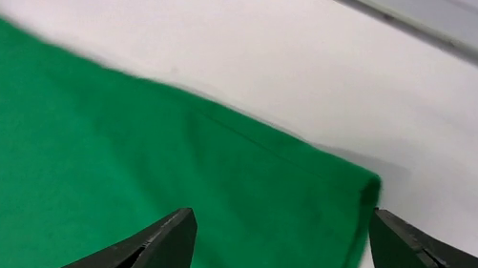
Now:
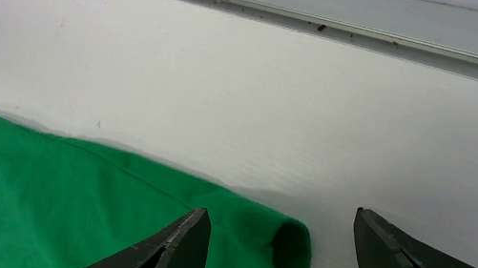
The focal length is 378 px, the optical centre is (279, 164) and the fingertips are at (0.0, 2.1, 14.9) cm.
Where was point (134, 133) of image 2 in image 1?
[213, 83]
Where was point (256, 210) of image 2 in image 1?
[344, 164]
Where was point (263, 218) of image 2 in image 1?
[353, 172]
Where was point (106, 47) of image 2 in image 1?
out of view
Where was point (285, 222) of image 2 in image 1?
[372, 176]
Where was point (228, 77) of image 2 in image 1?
[306, 46]
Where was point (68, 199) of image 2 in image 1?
[147, 135]
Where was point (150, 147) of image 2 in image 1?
[230, 98]
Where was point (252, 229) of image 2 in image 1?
[342, 178]
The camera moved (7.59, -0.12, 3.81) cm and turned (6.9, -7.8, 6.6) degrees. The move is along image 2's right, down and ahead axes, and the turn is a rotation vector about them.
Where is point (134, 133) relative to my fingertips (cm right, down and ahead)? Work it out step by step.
Same point in image 1: (213, 83)
Lens distortion: small
Without the rotation = (213, 83) rotated by (-6.9, 7.8, -6.6) degrees = (260, 135)
Disparity in x = 260 - 134 = 126 px
Pixels from centre = 260 - 279 = -19 px
Depth = (focal length · move right - pixels from centre · move ahead) / disparity = (378 · 7.59 - (-19) · 3.81) / 126 = (2869.02 - (-72.39)) / 126 = 2941.41 / 126 = 23.3 cm
Right of the camera ≈ -9.1 cm
Down from the camera ≈ -1.9 cm
From the fingertips = (right, down, depth) - fingertips = (-9.1, -1.9, 23.3) - (0.0, 2.1, 14.9) = (-9.1, -4.0, 8.4) cm
Between the fingers? no
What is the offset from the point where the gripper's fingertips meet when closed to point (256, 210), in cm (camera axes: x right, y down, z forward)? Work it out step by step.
Same point in image 1: (344, 164)
Lens distortion: small
Without the rotation = (344, 164) rotated by (-6.9, 7.8, -6.6) degrees = (401, 200)
Disparity in x = 401 - 256 = 145 px
Pixels from centre = 401 - 279 = 122 px
Depth = (focal length · move right - pixels from centre · move ahead) / disparity = (378 · 7.59 - 122 · 3.81) / 145 = (2869.02 - 464.82) / 145 = 2404.2 / 145 = 16.6 cm
Right of the camera = (x - centre x) · depth / focal length = (256 - 279) · 16.6 / 378 = -1.0 cm
Down from the camera = (y - centre y) · depth / focal length = (210 - 164) · 16.6 / 378 = 2.0 cm
From the fingertips = (right, down, depth) - fingertips = (-1.0, 2.0, 16.6) - (0.0, 2.1, 14.9) = (-1.0, -0.1, 1.7) cm
Between the fingers? maybe
